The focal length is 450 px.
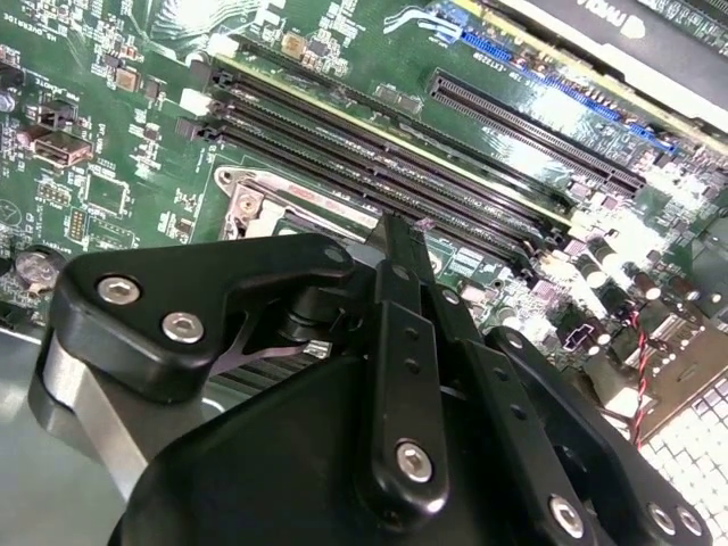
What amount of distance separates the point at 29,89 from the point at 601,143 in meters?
0.218

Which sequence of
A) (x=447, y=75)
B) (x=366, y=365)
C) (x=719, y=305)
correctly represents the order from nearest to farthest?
(x=366, y=365)
(x=447, y=75)
(x=719, y=305)

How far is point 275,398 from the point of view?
72mm

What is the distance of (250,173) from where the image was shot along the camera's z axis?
17.9cm

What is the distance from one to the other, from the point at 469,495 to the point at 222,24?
0.530 ft

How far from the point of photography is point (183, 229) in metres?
0.195

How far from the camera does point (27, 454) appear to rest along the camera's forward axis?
0.184 m

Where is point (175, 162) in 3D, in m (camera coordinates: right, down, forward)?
(-0.075, -0.044, 0.181)

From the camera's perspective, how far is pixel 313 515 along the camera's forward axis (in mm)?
57

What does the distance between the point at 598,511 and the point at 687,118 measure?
0.284 feet

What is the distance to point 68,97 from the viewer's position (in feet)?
0.557

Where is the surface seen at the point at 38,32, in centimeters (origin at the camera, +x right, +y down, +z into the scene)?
(-11.6, -8.5, 15.9)

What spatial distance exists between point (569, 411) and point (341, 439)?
5.7cm

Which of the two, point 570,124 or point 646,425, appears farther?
point 646,425

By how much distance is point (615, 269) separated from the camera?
19.6 centimetres

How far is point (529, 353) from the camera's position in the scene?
0.378 feet

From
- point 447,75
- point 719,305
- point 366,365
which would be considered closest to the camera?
point 366,365

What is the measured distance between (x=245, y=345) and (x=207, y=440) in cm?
4.0

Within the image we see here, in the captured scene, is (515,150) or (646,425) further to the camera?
(646,425)

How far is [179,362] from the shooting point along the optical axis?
6.7 cm

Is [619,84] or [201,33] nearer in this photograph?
[619,84]

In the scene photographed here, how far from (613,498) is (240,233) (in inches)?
6.21

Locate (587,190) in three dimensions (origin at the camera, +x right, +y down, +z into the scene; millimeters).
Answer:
(89, -32, 178)
